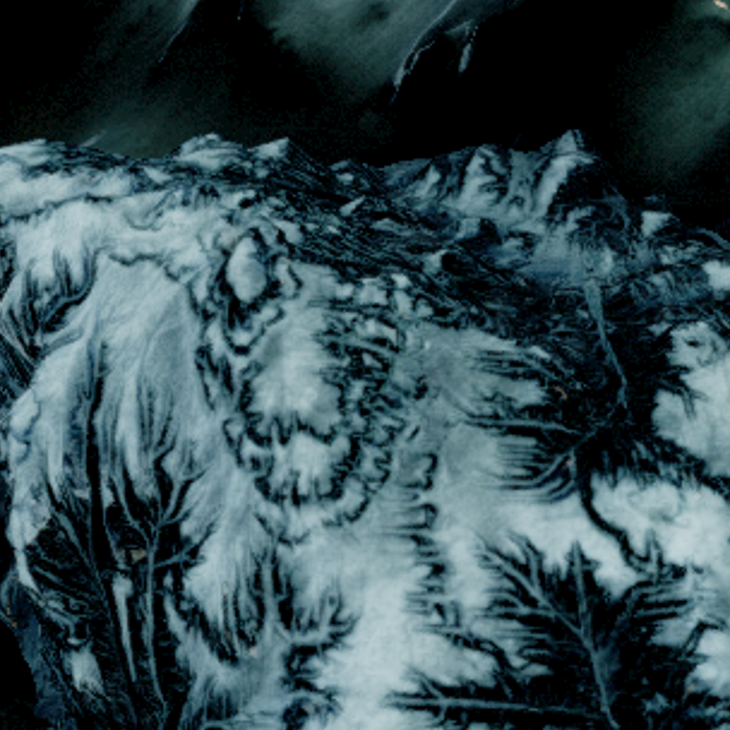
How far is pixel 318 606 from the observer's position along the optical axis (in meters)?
0.75

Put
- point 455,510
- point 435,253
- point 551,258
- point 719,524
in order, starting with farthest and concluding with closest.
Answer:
point 551,258, point 435,253, point 455,510, point 719,524

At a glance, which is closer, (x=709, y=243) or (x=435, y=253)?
(x=435, y=253)

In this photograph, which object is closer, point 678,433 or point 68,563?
point 678,433

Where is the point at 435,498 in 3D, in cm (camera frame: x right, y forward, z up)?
(7, 76, -12)

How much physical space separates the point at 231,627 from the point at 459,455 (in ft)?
0.94

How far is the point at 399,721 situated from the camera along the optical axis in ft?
2.26

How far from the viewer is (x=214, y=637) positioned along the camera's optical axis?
0.82 meters

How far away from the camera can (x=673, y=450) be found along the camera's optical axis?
0.77 m

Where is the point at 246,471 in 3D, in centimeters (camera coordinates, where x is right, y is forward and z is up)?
(-12, 77, -10)

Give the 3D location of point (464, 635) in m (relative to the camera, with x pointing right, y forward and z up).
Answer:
(0.09, 0.72, -0.24)

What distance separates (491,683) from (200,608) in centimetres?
31

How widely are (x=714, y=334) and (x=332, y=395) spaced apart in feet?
1.46

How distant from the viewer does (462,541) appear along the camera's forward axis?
2.44ft

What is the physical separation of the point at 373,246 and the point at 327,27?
6.49 ft

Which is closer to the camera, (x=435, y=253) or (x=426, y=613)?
(x=426, y=613)

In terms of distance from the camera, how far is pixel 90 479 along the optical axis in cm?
88

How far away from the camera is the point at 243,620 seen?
0.79 m

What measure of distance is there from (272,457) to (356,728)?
24cm

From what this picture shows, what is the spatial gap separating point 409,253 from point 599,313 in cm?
29

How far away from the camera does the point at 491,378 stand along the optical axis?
2.64 ft

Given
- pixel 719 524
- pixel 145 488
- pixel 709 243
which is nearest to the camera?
pixel 719 524

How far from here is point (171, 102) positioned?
2.94 metres
